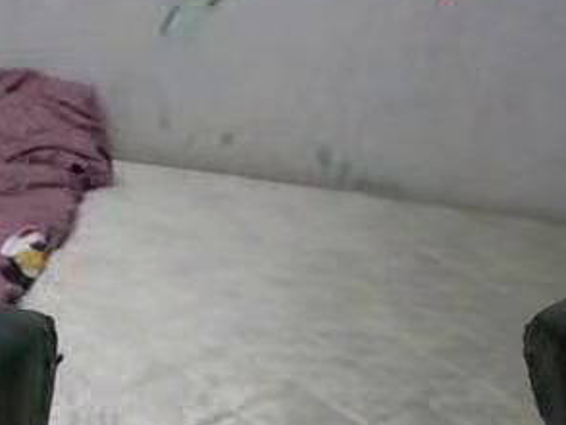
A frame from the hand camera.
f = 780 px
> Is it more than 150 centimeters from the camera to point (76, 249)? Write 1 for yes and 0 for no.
0
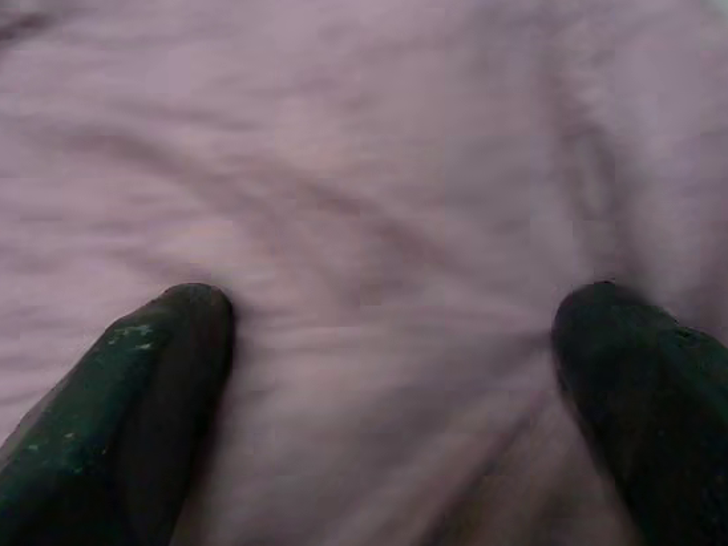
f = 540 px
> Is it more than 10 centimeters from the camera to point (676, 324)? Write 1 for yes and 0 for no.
0
